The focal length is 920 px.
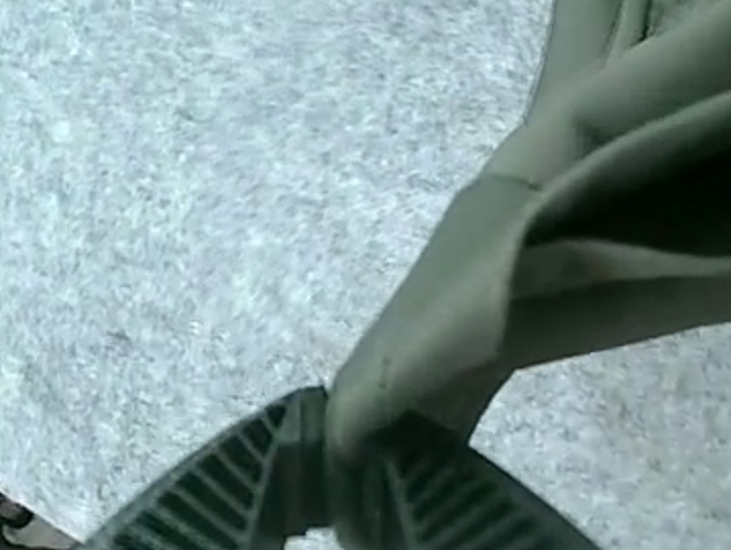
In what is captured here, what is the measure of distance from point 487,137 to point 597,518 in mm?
110

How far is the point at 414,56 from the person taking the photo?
275 millimetres

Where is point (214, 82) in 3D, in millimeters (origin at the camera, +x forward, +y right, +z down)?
(310, -51, -65)

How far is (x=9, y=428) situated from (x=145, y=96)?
5.34 inches

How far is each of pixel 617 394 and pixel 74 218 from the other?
0.202 m

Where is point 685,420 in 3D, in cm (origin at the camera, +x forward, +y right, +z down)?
(23.9, 8.4, 3.8)

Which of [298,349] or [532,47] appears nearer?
[532,47]

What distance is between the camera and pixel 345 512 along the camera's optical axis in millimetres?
124

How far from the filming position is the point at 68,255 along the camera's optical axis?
1.109 feet

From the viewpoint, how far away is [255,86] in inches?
11.88

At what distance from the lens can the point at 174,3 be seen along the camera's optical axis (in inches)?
12.52

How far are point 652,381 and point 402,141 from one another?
10.1 centimetres

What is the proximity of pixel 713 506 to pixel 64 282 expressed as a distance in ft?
0.758

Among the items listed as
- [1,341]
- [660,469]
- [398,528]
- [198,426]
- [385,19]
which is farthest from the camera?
[1,341]

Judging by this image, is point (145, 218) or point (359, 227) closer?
point (359, 227)

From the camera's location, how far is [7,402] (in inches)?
13.85

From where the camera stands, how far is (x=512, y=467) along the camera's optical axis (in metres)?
0.261

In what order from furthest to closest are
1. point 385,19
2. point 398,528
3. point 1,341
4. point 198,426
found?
point 1,341
point 198,426
point 385,19
point 398,528

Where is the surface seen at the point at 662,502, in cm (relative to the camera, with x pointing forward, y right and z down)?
(24.2, 7.8, 6.0)

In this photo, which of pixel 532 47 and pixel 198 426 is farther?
pixel 198 426

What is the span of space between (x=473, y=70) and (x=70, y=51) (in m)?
0.158

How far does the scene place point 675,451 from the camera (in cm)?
24.1

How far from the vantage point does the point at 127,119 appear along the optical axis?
1.072ft
